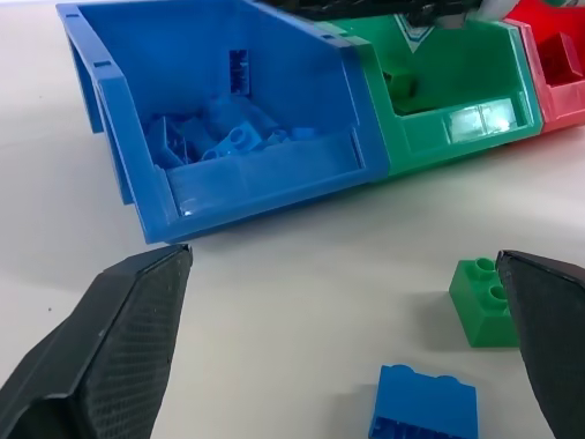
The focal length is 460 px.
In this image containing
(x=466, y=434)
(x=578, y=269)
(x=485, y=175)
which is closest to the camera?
(x=578, y=269)

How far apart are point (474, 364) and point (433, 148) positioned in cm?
12.4

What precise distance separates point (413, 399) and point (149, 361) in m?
0.093

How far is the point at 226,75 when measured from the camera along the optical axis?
0.318 metres

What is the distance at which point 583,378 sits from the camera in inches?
2.71

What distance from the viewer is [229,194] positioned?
0.196 m

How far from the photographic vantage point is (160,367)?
0.271ft

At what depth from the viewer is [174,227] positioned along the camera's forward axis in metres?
0.185

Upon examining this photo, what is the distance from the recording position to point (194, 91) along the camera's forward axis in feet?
1.029

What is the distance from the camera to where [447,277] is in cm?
19.9

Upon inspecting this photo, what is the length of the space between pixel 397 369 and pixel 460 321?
4.6 centimetres

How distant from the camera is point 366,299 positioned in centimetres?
18.7

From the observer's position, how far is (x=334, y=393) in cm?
14.9

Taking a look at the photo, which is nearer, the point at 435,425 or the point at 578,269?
the point at 578,269

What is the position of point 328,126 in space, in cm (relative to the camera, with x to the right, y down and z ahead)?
(2.0, -5.1, 25.3)

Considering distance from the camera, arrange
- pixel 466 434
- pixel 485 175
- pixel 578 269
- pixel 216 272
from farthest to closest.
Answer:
pixel 485 175 → pixel 216 272 → pixel 466 434 → pixel 578 269

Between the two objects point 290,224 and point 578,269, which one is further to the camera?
point 290,224

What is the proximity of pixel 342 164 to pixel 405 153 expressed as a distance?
0.038 meters

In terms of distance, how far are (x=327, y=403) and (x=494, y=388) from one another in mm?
59

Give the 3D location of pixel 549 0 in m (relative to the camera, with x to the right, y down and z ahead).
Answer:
(0.119, -0.101, 0.206)

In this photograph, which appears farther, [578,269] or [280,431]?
[280,431]

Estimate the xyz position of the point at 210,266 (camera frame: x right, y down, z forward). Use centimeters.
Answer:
(-3.5, 2.0, 19.8)

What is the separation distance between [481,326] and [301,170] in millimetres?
102
